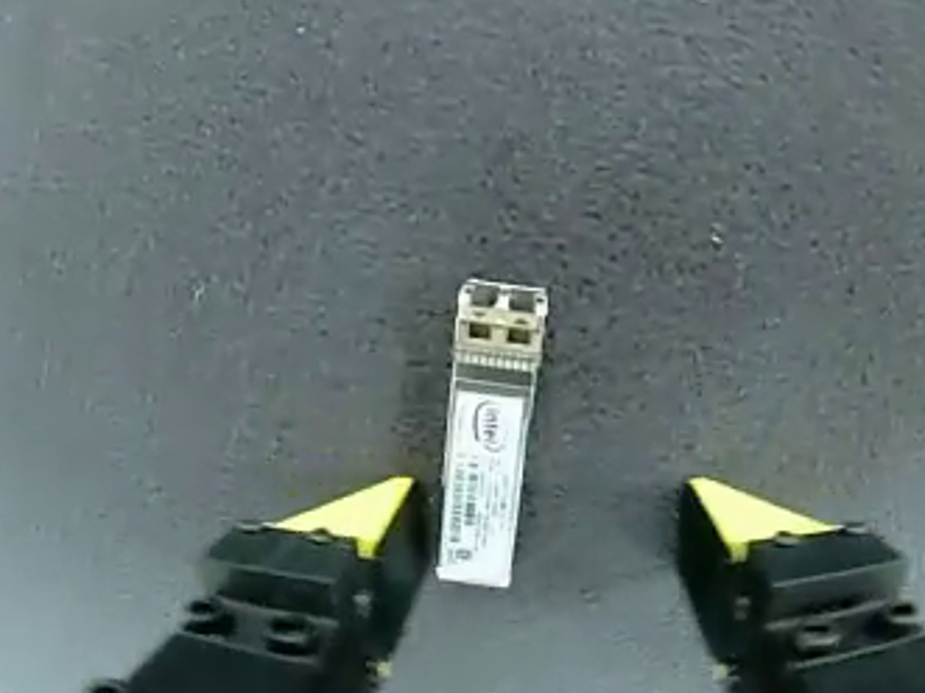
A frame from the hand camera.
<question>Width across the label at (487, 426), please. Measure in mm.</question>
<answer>Approx. 12 millimetres</answer>
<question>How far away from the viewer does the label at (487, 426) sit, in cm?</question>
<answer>Approx. 9.1 centimetres</answer>
